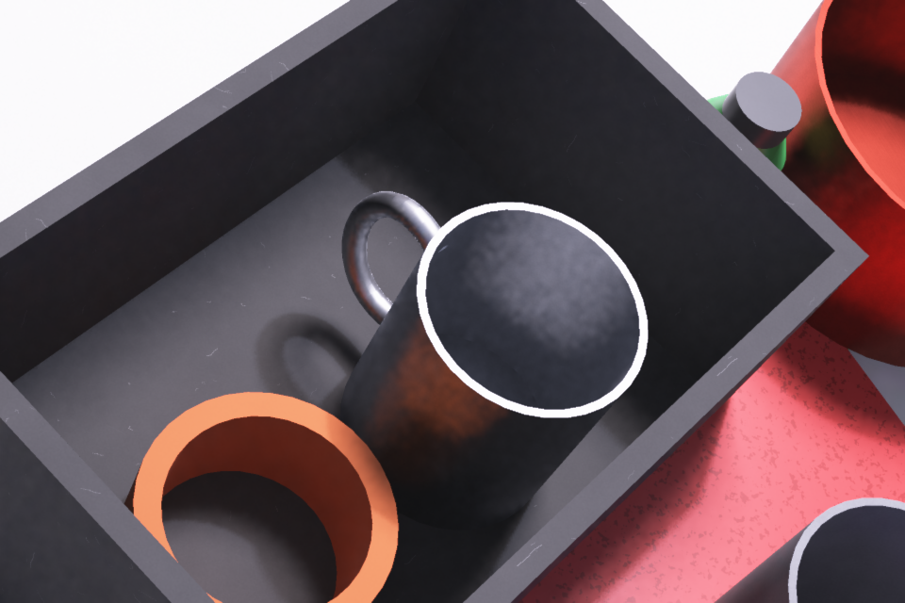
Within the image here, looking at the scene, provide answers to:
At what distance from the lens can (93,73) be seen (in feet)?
2.603

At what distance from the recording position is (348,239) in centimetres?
73.0

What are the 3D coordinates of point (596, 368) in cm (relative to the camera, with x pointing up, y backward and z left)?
(-2.6, -72.3, -5.5)

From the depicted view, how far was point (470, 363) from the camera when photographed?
773 mm

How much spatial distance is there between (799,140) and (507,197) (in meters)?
0.128

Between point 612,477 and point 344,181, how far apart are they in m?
0.226

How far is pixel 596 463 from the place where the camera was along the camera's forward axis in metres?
0.773

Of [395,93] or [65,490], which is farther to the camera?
[395,93]

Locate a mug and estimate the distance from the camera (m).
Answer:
[507,334], 0.765 m

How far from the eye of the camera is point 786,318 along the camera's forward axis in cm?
69.0

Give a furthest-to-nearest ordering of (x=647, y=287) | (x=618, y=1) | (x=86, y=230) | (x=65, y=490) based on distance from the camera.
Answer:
1. (x=618, y=1)
2. (x=647, y=287)
3. (x=86, y=230)
4. (x=65, y=490)

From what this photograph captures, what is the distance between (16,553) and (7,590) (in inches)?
1.25

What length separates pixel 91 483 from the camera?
1.875 feet

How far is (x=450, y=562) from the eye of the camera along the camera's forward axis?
72.9cm

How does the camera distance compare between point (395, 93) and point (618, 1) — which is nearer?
point (395, 93)

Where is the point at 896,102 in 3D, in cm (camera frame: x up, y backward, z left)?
(9.9, -93.2, -22.0)

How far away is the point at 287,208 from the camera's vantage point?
786 mm

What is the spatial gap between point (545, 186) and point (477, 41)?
0.226 feet
